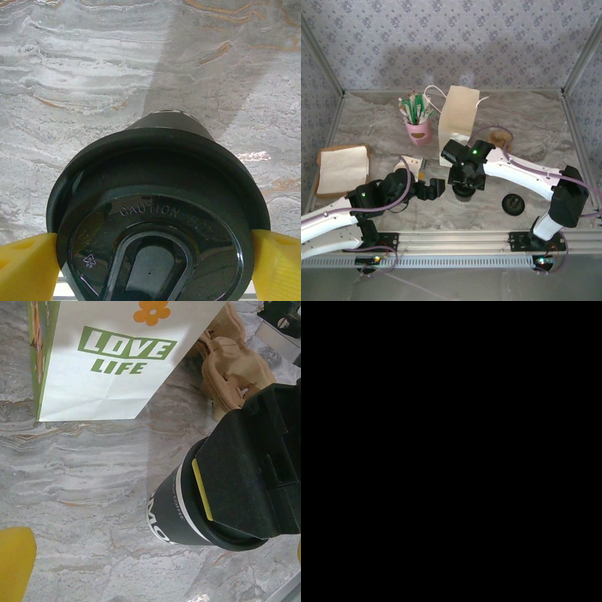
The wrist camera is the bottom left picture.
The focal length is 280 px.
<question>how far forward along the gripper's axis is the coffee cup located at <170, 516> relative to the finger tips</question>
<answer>The coffee cup located at <170, 516> is 4.1 inches ahead.</answer>
